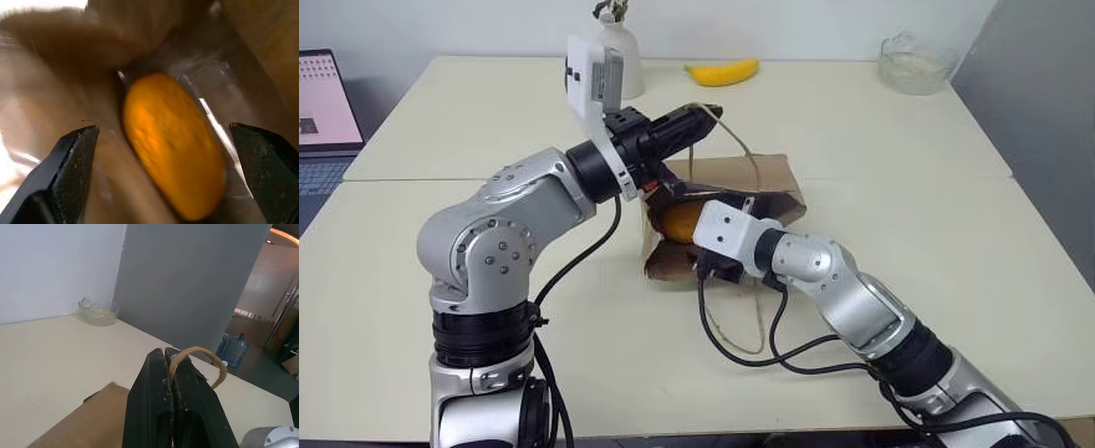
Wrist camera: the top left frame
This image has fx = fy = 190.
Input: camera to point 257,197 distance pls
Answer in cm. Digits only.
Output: 7.8
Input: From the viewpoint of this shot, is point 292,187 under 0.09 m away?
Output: yes
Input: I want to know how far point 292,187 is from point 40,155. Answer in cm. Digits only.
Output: 9.2
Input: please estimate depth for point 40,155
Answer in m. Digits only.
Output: 0.078
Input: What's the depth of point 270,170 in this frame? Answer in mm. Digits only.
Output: 72
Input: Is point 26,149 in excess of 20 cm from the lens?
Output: no
